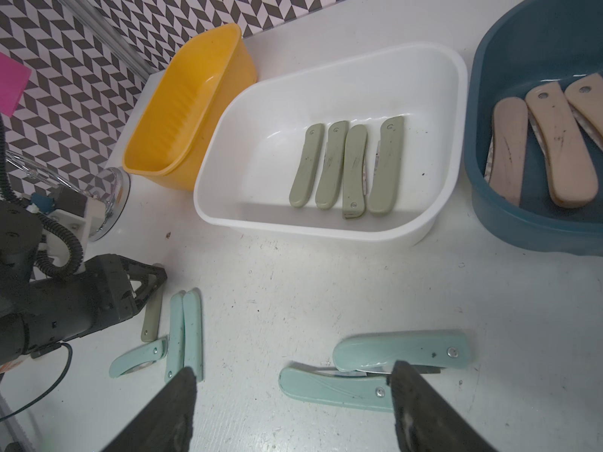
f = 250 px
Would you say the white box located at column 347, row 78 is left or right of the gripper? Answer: I'd say right.
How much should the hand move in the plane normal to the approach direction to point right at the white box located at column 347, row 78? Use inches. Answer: The gripper should go 2.7 in to the right and 4.1 in up.
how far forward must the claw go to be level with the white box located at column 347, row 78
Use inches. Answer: The white box located at column 347, row 78: 8.9 in.
